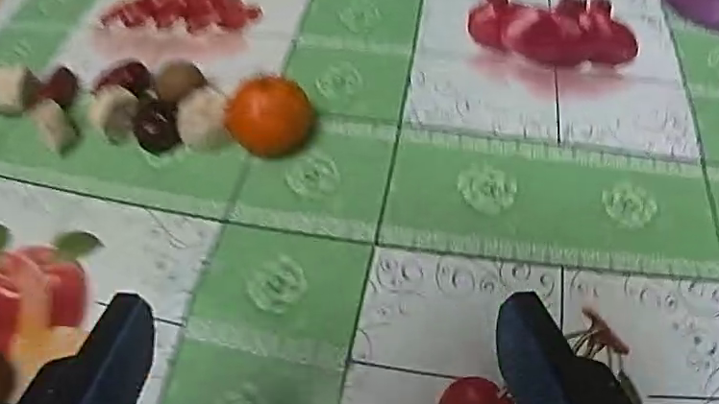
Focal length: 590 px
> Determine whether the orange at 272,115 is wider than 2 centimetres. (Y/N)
Y
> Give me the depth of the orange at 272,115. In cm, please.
approx. 22 centimetres
